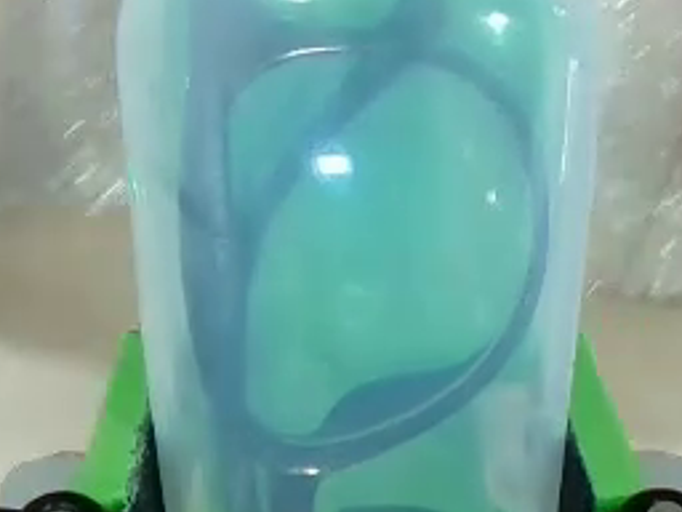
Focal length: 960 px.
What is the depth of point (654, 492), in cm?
10.8
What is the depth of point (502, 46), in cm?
11.2
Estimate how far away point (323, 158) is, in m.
0.112
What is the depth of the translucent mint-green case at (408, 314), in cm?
12.0
